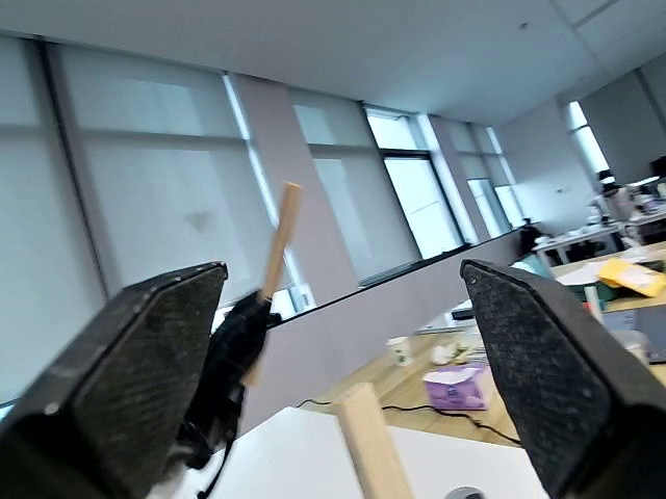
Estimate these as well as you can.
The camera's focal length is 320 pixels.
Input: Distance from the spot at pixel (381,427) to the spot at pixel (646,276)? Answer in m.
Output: ~1.199 m
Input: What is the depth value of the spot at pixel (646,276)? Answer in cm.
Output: ~100.5 cm
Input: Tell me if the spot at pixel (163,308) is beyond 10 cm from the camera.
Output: no
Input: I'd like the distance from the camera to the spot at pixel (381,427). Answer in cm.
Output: ~27.8 cm
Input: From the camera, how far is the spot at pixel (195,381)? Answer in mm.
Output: ~83 mm
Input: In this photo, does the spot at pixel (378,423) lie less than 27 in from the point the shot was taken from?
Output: yes
